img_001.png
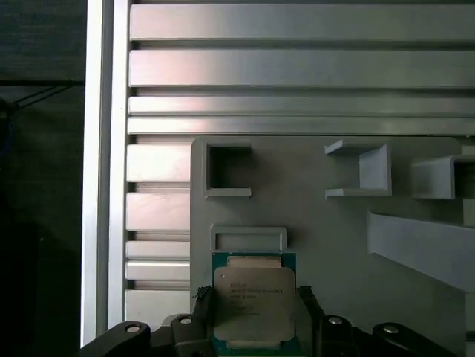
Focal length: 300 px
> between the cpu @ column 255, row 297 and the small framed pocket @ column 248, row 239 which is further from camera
Between the cpu @ column 255, row 297 and the small framed pocket @ column 248, row 239, the object deeper in the scene is the small framed pocket.
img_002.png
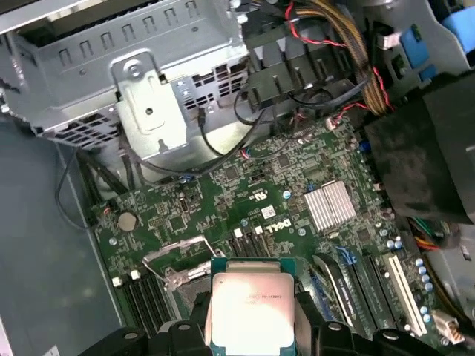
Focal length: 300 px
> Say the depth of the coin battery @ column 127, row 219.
The range from the camera to the coin battery @ column 127, row 219 is 31.4 cm.
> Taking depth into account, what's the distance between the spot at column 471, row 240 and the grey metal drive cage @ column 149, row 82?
A straight line from the spot at column 471, row 240 to the grey metal drive cage @ column 149, row 82 would be 29.9 cm long.
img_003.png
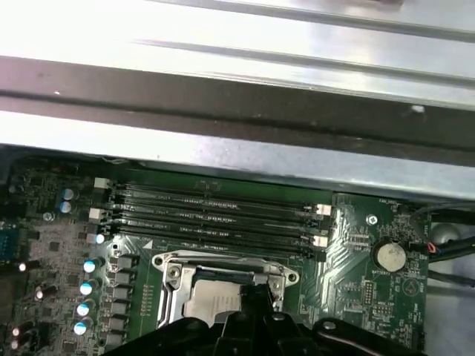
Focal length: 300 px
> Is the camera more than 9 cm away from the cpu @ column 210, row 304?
Yep.
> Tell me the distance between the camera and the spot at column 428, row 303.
The spot at column 428, row 303 appears at a camera distance of 22.0 cm.
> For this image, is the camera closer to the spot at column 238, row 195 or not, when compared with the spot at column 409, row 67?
Yep.
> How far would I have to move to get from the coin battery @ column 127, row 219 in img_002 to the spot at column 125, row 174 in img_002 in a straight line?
The coin battery @ column 127, row 219 in img_002 and the spot at column 125, row 174 in img_002 are 5.7 cm apart.
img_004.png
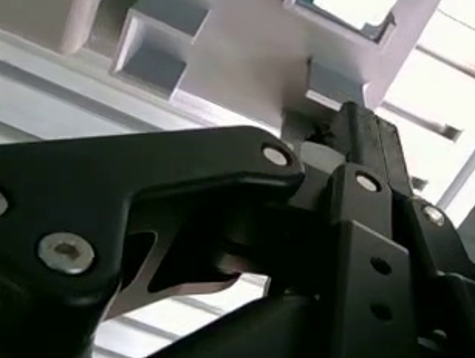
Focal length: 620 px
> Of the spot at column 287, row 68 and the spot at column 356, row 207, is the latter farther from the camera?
Nope.
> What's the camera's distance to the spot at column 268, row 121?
The distance between the lens and the spot at column 268, row 121 is 36.2 cm.
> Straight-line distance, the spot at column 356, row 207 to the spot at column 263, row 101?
Measured in 3D, the distance from the spot at column 356, row 207 to the spot at column 263, row 101 is 25.3 cm.
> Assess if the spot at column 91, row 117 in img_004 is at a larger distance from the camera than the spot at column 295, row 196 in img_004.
Yep.
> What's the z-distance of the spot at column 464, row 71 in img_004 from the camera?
The spot at column 464, row 71 in img_004 sits 33.8 cm from the camera.
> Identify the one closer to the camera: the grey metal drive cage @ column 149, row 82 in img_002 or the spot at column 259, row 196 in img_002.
The nearer to the camera, of the grey metal drive cage @ column 149, row 82 in img_002 and the spot at column 259, row 196 in img_002, is the grey metal drive cage @ column 149, row 82 in img_002.
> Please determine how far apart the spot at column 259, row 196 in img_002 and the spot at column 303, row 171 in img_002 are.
The actual distance between the spot at column 259, row 196 in img_002 and the spot at column 303, row 171 in img_002 is close to 5.5 cm.
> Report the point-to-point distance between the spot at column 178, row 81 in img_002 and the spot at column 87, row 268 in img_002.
The spot at column 87, row 268 in img_002 lies at a distance from the spot at column 178, row 81 in img_002 of about 20.0 cm.
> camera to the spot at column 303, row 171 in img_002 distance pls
The distance from the camera to the spot at column 303, row 171 in img_002 is 32.1 cm.
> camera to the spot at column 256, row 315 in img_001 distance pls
The range from the camera to the spot at column 256, row 315 in img_001 is 15.0 cm.
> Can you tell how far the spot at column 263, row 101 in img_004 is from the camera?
In camera coordinates, the spot at column 263, row 101 in img_004 has a depth of 35.6 cm.
